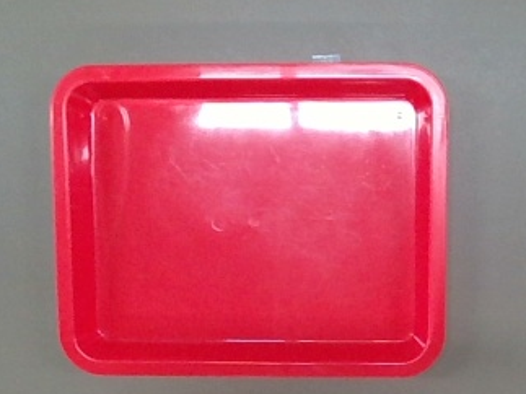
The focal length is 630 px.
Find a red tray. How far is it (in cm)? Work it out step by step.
Location: (251, 209)
Edge pixels: (56, 219), (445, 219)
Span in the image = 445 - 56 = 389 px
True span: about 33.1 cm
Depth = focal length * true span / span in the image = 630 * 33.1 / 389 = 53.6 cm
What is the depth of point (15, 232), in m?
0.565
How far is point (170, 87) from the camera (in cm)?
53.4
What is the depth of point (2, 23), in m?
0.547
